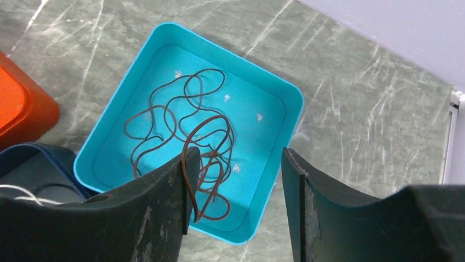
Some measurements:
Compared with the teal tray seen at x=261, y=106, is the orange tray seen at x=29, y=111 closer to the camera or farther from it?
closer

Which horizontal direction must the orange tray seen at x=29, y=111 itself travel to be centred in the picture?
right

Is the teal tray seen at x=261, y=106 located left or right of the gripper in the camera view?
right

